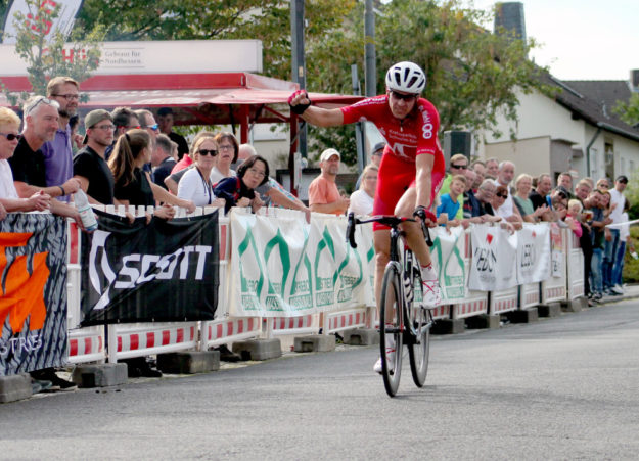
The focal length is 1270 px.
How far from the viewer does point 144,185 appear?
10.7 meters

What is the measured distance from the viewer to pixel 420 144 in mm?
8727

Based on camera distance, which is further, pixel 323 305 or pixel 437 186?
pixel 323 305

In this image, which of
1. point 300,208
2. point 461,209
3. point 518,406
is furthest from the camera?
point 461,209

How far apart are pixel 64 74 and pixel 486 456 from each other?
1592cm

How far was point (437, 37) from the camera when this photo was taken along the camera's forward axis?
4303cm

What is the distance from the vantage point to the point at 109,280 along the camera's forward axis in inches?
390

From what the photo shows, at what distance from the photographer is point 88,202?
31.2 feet

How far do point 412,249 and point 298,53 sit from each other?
1630cm

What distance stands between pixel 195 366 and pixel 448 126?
35.8 m

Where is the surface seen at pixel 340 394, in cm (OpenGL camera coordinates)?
(14, -108, -841)

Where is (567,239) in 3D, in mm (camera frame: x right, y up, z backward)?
(4157, -154, -21219)

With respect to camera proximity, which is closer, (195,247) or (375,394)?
(375,394)

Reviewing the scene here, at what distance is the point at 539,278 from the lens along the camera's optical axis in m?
19.8

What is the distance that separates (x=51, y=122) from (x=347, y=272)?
5.56 metres

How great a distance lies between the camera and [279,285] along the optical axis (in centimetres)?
1233

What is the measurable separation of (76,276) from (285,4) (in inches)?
1026

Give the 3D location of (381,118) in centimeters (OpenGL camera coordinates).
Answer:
(43, 78, -884)

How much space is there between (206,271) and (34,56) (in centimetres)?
1149

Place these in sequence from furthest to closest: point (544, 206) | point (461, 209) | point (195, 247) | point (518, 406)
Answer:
point (544, 206) > point (461, 209) > point (195, 247) > point (518, 406)

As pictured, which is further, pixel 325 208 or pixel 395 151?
pixel 325 208

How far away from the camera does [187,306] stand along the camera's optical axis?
10766mm

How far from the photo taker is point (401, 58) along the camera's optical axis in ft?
144
